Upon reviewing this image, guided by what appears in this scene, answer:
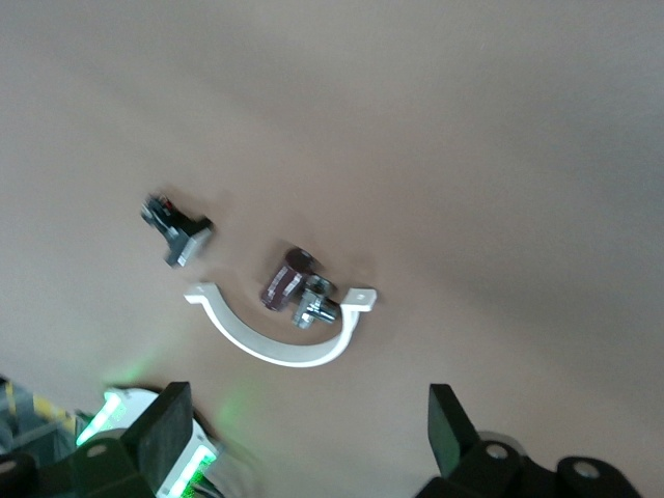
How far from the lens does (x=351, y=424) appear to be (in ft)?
1.607

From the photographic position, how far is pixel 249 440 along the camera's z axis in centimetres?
58.0

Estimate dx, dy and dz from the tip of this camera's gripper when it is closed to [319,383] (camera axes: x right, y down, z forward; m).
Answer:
(-0.008, 0.088, 0.300)

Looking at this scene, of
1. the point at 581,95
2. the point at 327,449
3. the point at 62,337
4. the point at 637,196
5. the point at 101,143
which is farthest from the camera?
the point at 62,337

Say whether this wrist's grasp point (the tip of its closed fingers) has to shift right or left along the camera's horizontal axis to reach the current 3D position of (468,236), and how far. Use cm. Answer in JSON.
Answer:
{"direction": "right", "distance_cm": 11.4}

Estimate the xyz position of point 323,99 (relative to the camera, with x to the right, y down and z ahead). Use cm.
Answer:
(-0.9, -11.1, 28.8)

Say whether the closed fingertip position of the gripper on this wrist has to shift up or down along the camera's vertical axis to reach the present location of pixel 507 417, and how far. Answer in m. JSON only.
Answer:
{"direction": "down", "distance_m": 0.106}

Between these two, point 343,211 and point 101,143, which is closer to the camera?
point 343,211

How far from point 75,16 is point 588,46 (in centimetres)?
36.0

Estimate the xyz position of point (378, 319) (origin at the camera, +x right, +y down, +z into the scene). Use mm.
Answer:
(41, 63, 386)

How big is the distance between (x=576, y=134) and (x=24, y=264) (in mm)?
605

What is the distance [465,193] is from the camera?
296mm

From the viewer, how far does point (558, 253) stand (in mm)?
300

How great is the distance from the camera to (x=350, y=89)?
27.9 centimetres

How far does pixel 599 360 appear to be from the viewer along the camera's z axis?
340mm

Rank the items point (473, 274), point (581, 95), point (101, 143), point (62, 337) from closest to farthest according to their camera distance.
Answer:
1. point (581, 95)
2. point (473, 274)
3. point (101, 143)
4. point (62, 337)

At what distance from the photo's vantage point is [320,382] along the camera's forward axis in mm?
462

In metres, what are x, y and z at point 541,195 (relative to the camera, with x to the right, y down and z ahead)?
(0.145, -0.041, 0.281)

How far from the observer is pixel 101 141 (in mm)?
365

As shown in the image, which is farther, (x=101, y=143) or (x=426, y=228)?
(x=101, y=143)

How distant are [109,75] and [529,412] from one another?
48.9 cm

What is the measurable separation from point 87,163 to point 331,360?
1.031ft

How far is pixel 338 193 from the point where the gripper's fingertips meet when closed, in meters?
0.196

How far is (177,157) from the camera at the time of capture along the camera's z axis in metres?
0.350

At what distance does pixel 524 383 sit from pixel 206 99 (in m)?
0.376

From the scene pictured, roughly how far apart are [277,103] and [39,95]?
0.230 m

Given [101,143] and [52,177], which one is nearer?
[101,143]
